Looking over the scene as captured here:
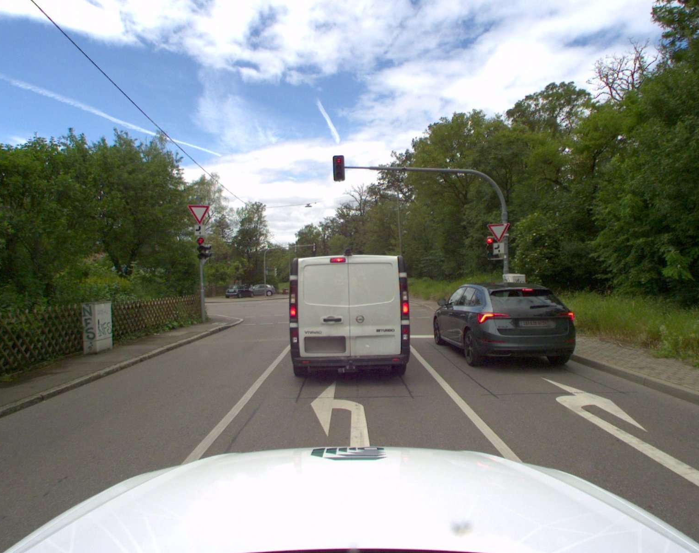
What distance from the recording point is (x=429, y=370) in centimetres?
757

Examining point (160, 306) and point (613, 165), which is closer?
point (160, 306)

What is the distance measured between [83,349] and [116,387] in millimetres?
3651

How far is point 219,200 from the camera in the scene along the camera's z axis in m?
66.6

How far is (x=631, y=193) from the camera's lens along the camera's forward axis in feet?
52.5

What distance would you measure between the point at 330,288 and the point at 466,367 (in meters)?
2.83

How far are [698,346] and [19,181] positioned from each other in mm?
12176

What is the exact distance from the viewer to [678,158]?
452 inches

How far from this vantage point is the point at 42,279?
10.3 m

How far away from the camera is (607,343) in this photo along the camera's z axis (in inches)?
369

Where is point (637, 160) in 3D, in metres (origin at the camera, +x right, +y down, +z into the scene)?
(10.29, -4.09, 16.16)

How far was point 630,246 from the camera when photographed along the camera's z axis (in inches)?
684

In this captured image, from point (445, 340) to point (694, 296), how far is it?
8264 mm

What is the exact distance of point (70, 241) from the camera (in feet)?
31.3

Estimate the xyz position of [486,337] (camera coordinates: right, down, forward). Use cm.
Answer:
(224, 99, 741)

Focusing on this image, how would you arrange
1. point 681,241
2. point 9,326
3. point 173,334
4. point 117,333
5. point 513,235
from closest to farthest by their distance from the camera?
point 9,326 < point 117,333 < point 173,334 < point 681,241 < point 513,235

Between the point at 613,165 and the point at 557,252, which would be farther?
the point at 557,252

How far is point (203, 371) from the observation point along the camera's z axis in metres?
7.92

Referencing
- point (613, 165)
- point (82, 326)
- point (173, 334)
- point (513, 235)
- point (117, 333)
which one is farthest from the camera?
point (513, 235)

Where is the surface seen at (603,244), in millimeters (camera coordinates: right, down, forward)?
(9582, -1192, 17050)

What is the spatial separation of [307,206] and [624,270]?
22298 mm

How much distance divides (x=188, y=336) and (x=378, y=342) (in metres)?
7.97

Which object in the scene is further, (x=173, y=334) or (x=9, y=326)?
(x=173, y=334)
